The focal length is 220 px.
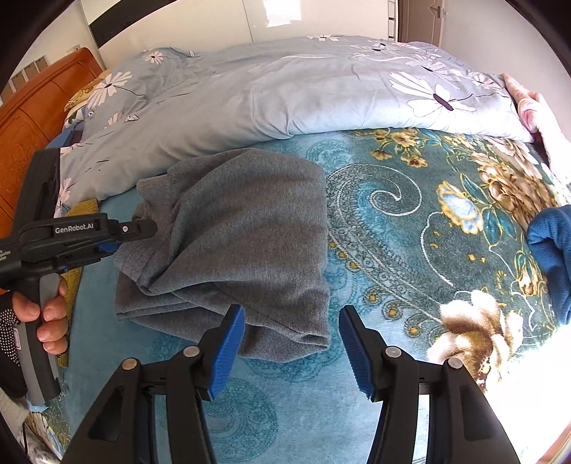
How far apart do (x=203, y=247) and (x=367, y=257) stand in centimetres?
16.3

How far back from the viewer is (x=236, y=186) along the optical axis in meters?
0.204

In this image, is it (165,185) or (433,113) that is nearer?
(165,185)

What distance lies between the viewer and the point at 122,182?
1.186ft

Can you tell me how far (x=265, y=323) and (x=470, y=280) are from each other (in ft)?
0.753

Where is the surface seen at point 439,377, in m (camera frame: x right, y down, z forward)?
(0.060, 0.055, 0.055)

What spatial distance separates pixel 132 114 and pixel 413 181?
2.496 ft

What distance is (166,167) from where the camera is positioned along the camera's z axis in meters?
0.358

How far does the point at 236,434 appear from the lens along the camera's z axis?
5.58 inches

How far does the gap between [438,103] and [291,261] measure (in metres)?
0.405

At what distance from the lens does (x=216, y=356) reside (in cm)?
7.2

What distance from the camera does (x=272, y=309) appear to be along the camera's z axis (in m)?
0.166

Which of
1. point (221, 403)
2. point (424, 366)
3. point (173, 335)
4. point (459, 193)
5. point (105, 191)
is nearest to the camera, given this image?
point (424, 366)

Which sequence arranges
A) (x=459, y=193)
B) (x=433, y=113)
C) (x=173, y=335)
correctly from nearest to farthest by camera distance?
(x=173, y=335) < (x=459, y=193) < (x=433, y=113)

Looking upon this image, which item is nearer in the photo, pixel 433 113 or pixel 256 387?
pixel 256 387

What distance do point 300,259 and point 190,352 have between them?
0.121 m

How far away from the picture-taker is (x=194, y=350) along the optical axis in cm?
7.3

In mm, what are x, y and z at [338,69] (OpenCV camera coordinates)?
(114, -370, 387)

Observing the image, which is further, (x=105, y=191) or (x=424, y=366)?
(x=105, y=191)

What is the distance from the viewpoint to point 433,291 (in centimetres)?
18.7

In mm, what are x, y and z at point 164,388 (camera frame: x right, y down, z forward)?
(-46, 57, 57)

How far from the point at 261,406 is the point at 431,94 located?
1.831 feet

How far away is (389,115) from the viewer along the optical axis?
30.6 cm
